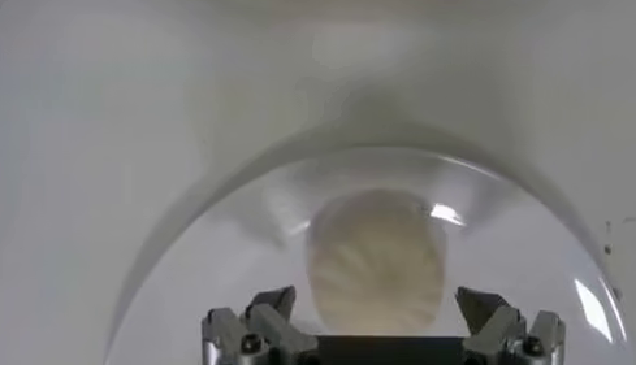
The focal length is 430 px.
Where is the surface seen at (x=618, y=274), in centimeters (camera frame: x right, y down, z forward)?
(19.7, 6.0, 25.9)

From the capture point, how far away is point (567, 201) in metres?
0.26

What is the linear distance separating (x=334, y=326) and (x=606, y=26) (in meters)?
0.26

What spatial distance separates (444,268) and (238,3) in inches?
8.11

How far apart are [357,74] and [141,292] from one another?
179mm

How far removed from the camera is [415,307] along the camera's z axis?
0.25 meters

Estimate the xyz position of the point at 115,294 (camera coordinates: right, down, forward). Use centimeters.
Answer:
(-11.9, 6.6, 26.0)

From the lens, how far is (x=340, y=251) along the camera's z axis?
0.25 m

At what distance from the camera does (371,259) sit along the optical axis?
0.25m

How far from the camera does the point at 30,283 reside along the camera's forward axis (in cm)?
26.0

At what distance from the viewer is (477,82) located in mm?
266

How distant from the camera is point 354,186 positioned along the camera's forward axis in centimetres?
24.0

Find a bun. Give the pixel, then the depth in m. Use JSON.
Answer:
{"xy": [375, 260], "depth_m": 0.252}

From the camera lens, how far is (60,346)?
258 mm

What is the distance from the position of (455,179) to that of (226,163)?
0.14 meters
